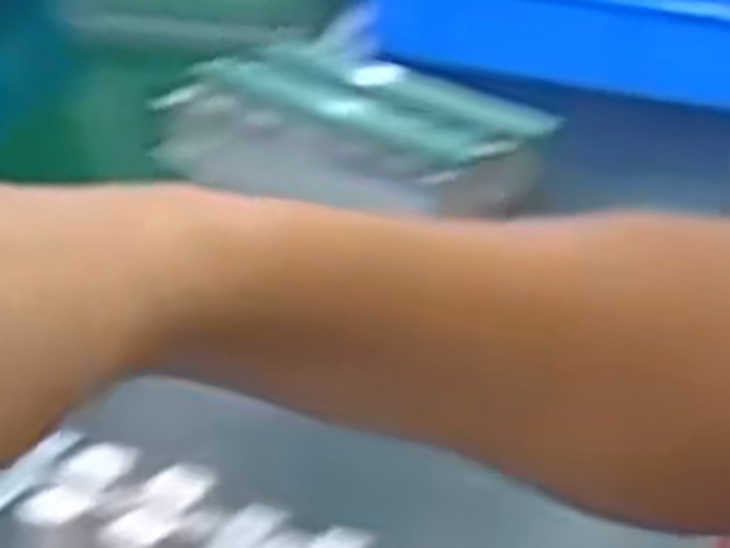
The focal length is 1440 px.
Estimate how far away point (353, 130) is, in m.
0.83
